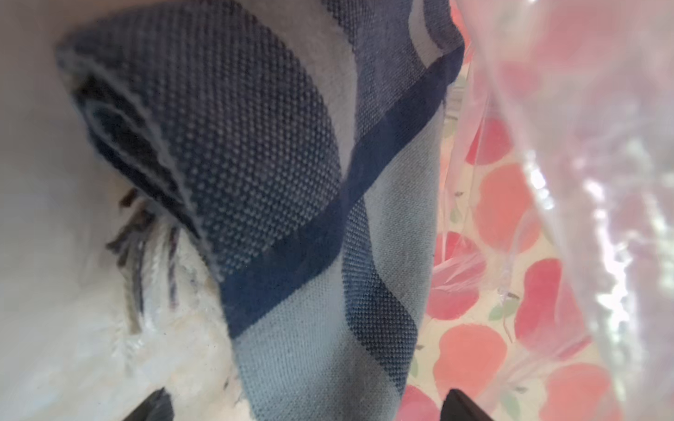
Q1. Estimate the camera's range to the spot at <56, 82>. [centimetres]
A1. 10.7 cm.

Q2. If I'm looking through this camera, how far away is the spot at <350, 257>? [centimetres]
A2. 14.0 cm.

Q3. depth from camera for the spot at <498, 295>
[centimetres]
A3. 67.9 cm.

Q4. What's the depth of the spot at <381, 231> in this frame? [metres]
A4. 0.163 m.

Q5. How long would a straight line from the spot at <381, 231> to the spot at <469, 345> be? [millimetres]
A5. 634 mm.

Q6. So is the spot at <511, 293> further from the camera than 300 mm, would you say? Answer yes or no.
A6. Yes.

